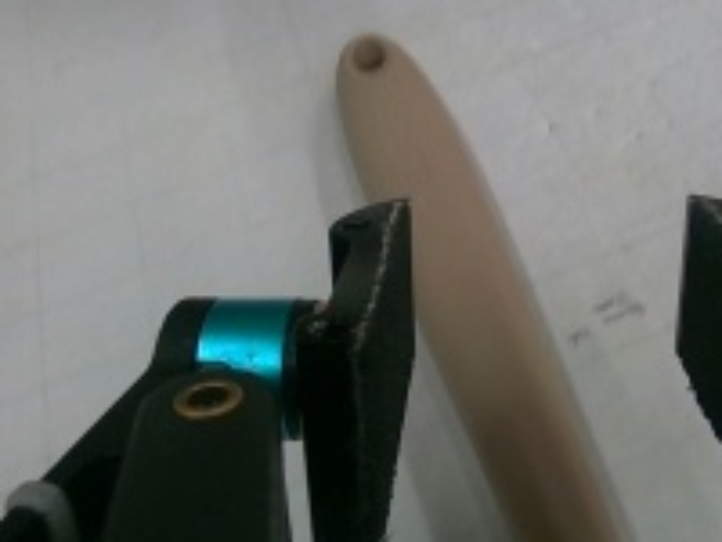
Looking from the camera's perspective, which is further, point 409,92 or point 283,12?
point 283,12

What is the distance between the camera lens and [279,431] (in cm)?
6.6

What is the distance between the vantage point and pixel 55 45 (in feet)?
0.769

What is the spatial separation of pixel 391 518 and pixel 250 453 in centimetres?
8.0

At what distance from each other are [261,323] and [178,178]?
12.0cm

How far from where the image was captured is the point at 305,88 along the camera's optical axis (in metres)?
0.200

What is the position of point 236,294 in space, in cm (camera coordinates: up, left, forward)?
(-0.5, 2.6, 17.1)

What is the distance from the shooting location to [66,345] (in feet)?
0.576

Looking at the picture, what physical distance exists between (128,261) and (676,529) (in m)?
0.127

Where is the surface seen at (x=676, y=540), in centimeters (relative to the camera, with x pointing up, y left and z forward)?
(-4.3, -5.1, 12.2)

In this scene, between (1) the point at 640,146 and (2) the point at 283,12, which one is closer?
(1) the point at 640,146

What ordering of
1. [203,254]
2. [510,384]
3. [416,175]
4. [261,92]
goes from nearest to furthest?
[510,384], [416,175], [203,254], [261,92]

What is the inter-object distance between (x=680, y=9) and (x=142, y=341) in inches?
5.77

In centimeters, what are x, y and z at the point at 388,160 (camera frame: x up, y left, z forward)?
(2.3, -0.6, 16.1)

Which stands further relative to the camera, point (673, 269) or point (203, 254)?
point (203, 254)

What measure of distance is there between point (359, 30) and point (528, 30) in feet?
0.148

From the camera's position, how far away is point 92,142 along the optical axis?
0.682 ft

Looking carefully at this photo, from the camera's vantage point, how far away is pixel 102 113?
213 mm

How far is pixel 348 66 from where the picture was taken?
7.07 inches

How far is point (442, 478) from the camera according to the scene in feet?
0.453

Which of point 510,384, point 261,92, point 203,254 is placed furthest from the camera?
point 261,92

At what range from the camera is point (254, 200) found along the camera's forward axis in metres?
0.184
